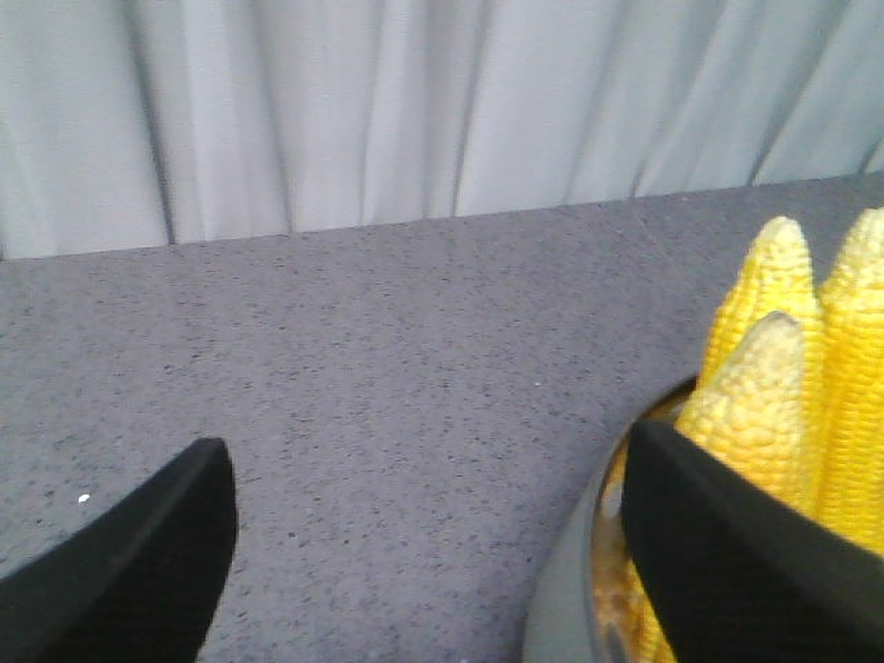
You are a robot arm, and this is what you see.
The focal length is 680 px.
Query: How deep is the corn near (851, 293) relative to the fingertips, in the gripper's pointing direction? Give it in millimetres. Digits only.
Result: 145
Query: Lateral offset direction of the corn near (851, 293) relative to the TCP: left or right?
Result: right
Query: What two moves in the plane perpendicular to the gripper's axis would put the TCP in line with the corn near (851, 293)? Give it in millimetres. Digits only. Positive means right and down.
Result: [167, 23]
